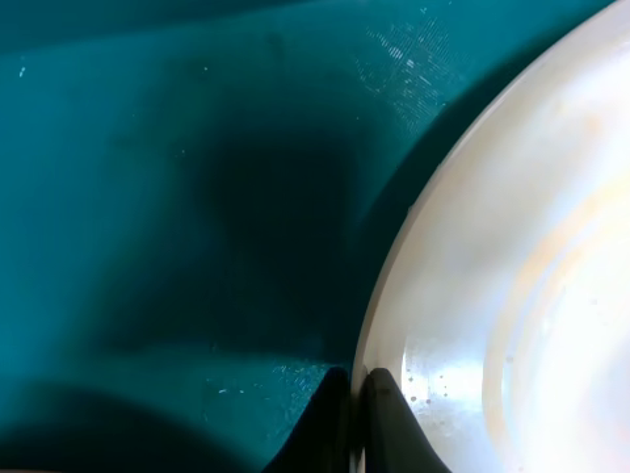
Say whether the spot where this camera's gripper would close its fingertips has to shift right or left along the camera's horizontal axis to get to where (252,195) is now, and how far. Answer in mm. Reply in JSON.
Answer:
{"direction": "left", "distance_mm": 22}

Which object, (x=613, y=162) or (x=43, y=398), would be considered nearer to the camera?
(x=613, y=162)

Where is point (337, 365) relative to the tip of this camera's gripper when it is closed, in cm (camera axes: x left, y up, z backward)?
(0.3, 0.2, -1.1)

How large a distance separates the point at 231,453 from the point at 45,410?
47mm

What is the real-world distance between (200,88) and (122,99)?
0.016 m

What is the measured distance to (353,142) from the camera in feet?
0.305

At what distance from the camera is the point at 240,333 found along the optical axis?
0.343 feet

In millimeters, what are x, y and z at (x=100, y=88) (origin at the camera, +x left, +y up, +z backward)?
(43, 30, -91)

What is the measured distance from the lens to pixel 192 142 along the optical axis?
0.094m

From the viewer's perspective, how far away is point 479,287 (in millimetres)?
96

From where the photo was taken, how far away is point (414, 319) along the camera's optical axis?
0.320 ft

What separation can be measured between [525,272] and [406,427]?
0.051 metres

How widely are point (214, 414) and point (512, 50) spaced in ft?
0.363

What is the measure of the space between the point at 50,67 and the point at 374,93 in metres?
0.065

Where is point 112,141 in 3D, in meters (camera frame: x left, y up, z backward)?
(0.042, 0.020, -0.094)

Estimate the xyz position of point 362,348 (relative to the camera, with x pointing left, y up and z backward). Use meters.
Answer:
(-0.012, -0.027, -0.101)

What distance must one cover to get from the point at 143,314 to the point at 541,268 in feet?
0.308

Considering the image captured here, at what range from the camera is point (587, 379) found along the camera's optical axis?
103mm

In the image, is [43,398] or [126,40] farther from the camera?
[43,398]

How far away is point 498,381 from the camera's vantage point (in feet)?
0.336

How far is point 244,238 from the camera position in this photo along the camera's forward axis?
0.099m

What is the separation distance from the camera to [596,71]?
85 millimetres

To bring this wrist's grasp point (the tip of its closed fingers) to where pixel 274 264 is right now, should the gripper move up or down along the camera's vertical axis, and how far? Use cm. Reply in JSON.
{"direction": "up", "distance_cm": 2.7}

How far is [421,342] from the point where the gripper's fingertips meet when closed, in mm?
19
